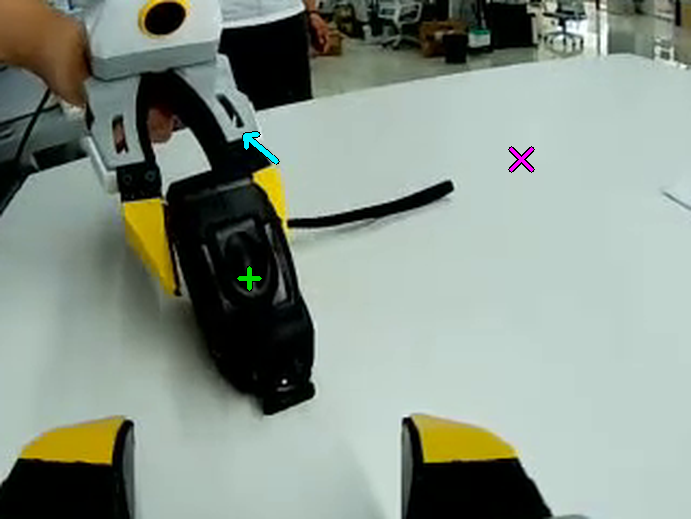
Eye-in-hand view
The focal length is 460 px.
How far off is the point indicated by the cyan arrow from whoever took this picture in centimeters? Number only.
24.5
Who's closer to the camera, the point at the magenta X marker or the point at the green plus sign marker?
point at the green plus sign marker
